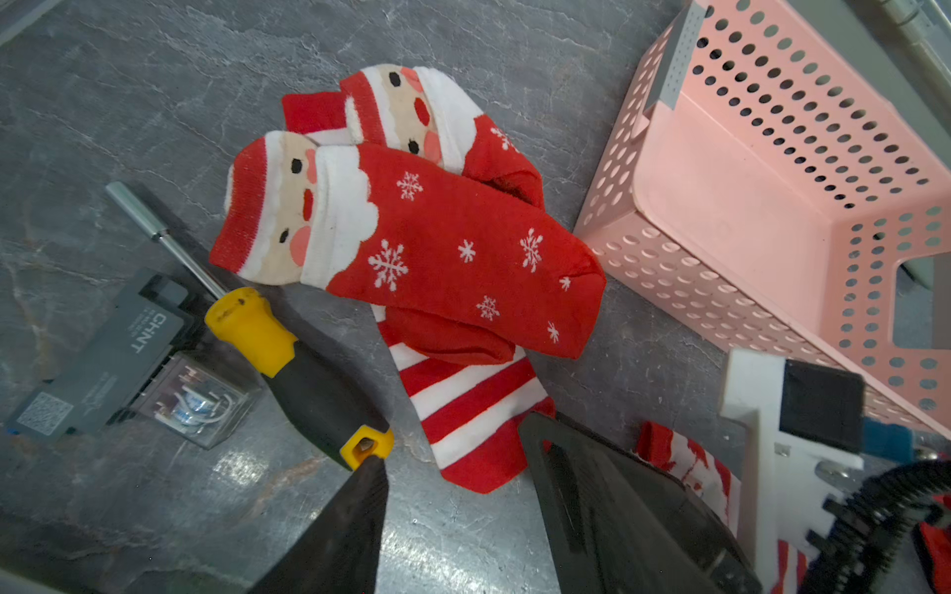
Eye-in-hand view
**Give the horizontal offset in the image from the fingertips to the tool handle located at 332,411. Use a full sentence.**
The lateral shift required before the jaws line up with the tool handle located at 332,411 is 0.070 meters left.

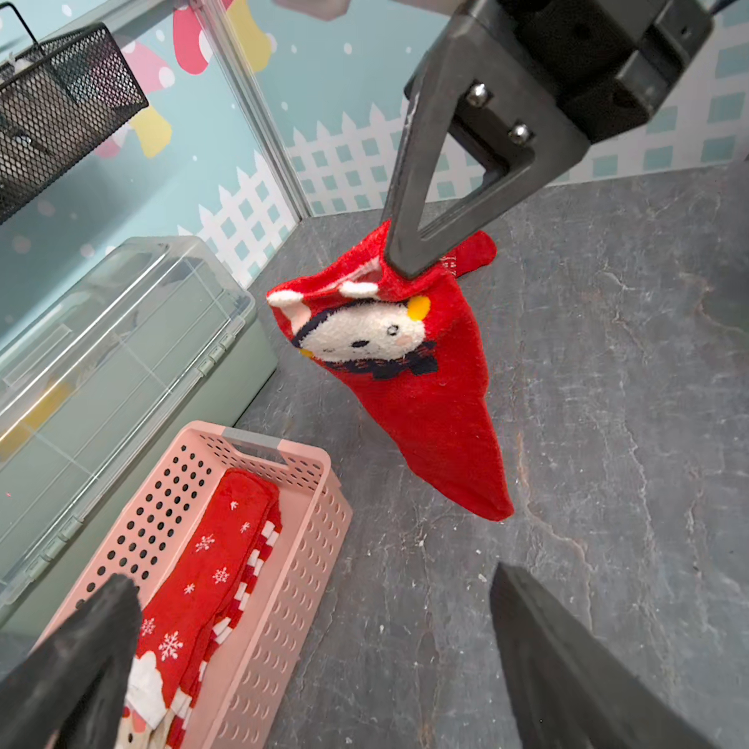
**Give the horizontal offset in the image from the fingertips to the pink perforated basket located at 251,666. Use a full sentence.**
The lateral shift required before the jaws line up with the pink perforated basket located at 251,666 is 0.043 meters left.

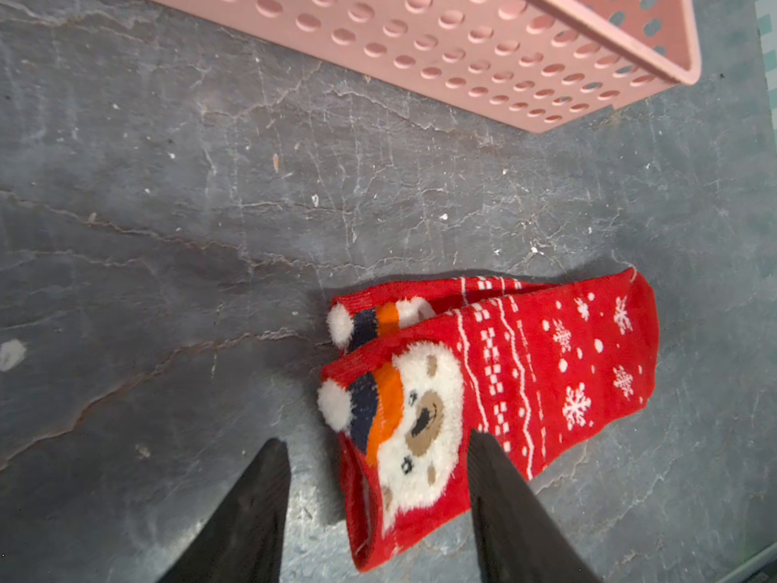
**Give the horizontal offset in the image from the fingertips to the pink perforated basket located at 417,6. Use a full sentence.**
The lateral shift required before the jaws line up with the pink perforated basket located at 417,6 is 0.015 meters right.

